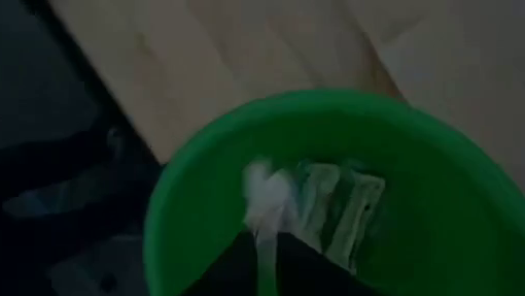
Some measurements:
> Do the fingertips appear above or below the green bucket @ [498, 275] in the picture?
above
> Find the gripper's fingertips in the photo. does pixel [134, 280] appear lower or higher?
lower
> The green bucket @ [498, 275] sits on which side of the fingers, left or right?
right
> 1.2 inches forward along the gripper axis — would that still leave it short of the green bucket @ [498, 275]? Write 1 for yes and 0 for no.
0
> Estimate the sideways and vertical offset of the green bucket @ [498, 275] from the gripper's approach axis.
right by 3.7 inches / down by 0.9 inches
